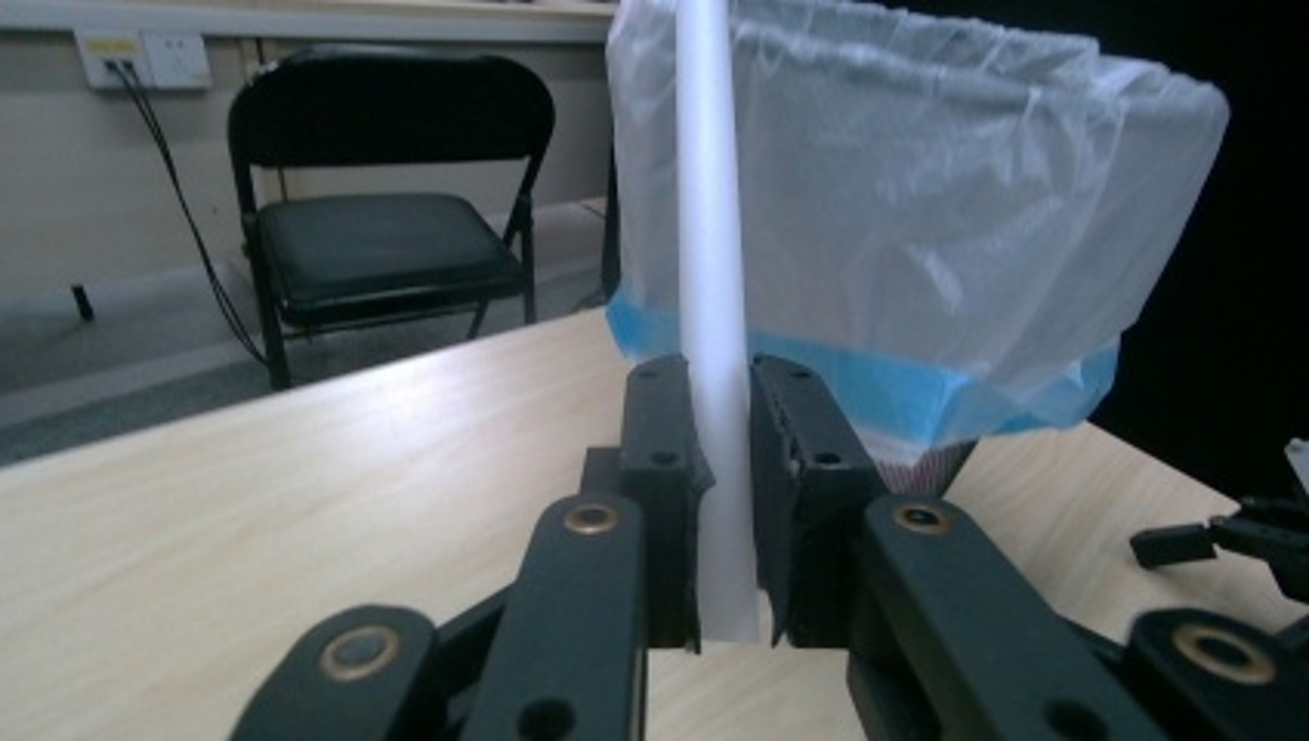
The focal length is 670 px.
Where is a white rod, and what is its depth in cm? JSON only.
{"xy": [705, 115], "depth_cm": 15.0}
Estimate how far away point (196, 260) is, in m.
1.338
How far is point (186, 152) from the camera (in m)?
1.236
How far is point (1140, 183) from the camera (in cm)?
21.9
